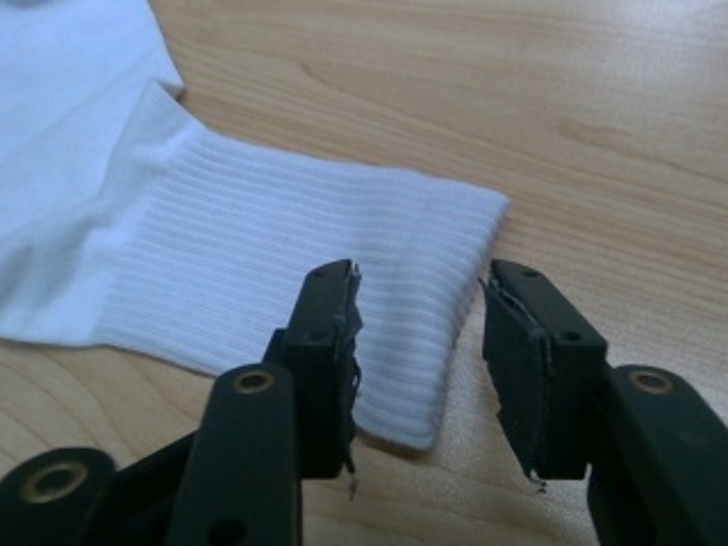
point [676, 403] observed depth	6.4 cm
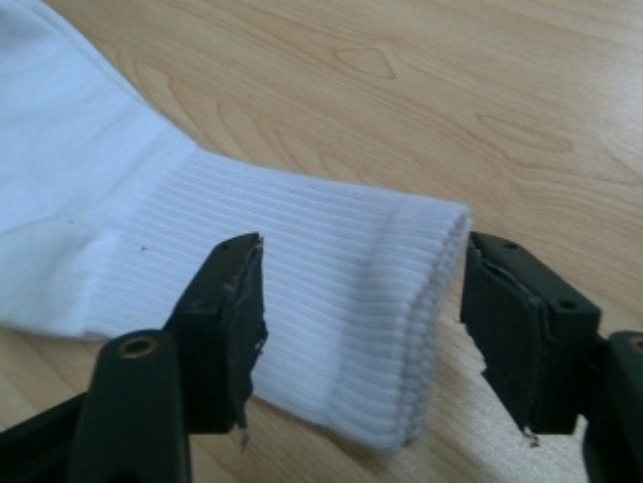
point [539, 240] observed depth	14.3 cm
